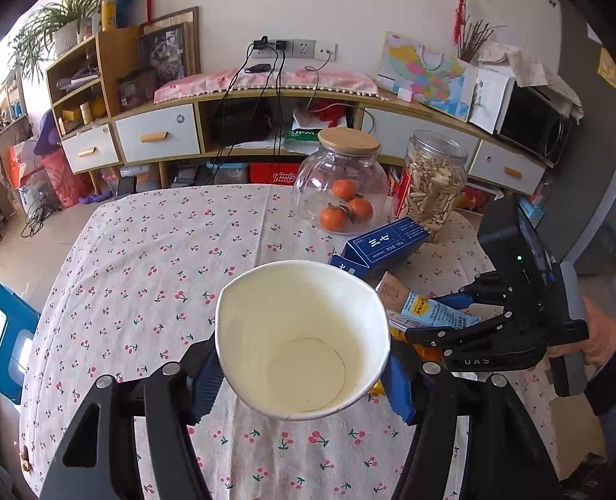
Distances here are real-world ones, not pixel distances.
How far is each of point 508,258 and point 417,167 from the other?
21.3 cm

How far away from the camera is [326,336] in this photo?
0.119 metres

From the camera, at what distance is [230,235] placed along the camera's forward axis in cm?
33.5

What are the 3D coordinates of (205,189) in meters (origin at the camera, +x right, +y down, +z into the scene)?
(-0.183, -0.109, 0.407)

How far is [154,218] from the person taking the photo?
35.5 cm

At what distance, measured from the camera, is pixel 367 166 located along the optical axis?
1.014 ft

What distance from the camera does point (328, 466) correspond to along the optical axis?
155mm

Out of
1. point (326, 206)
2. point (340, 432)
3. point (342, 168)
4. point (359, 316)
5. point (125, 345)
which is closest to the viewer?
point (359, 316)

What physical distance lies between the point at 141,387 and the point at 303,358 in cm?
7.7

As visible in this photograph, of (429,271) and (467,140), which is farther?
(467,140)

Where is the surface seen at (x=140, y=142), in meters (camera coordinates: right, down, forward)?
(-0.642, -0.423, 0.730)

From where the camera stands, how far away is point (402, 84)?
776 mm

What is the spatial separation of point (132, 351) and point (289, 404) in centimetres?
22.1

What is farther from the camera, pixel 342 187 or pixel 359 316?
pixel 342 187

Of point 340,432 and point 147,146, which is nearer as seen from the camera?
point 340,432

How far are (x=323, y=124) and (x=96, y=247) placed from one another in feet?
2.519

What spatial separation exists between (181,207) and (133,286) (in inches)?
6.37

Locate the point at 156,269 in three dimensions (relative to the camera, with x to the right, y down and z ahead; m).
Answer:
(-0.202, 0.024, 0.286)

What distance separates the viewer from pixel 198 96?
0.658 metres

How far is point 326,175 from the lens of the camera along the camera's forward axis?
0.311m

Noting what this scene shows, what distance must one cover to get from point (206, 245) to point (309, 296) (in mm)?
244

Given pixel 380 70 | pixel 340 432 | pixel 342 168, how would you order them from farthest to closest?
pixel 380 70 > pixel 342 168 > pixel 340 432

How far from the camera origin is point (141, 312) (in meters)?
0.241
